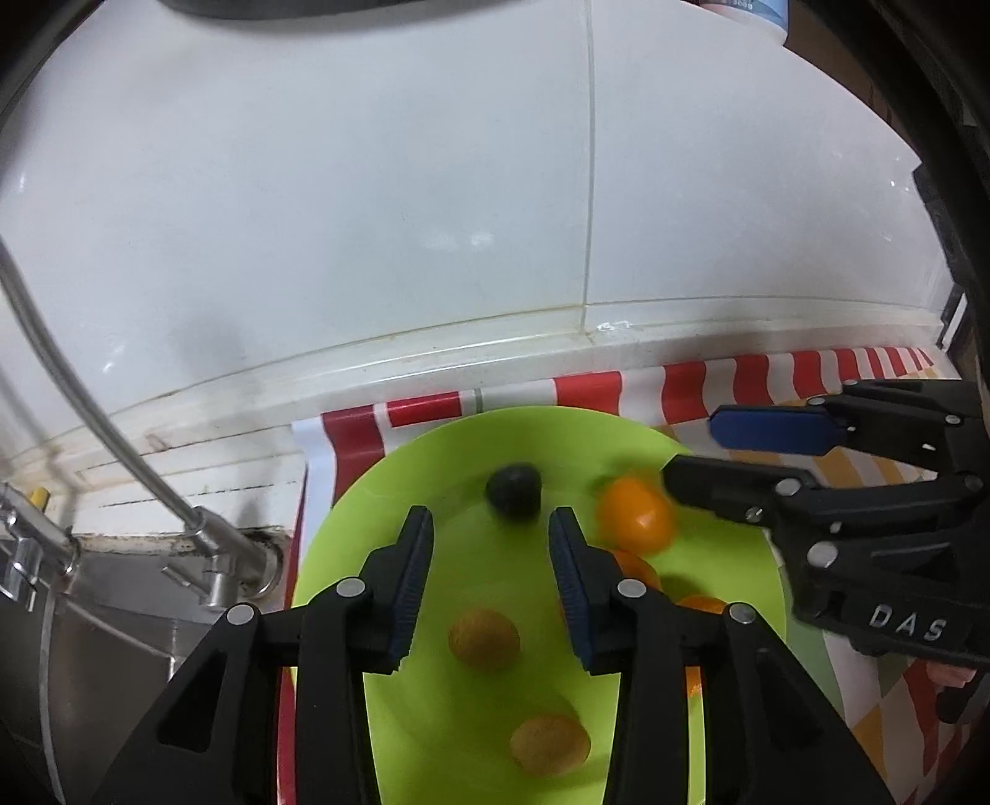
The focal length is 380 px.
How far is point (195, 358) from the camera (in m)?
0.18
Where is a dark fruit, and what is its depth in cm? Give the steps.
Location: (513, 490)
Edge pixels: (485, 492), (541, 492)
Apparent size = 541 - 485 = 56 px
True size ≈ 2.7 cm
Distance = focal length × true size / apparent size = 380 × 2.7 / 56 = 18.3 cm
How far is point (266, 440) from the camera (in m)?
0.21
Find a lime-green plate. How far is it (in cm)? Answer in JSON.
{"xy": [441, 719], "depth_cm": 11.6}
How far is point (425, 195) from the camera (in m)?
0.15
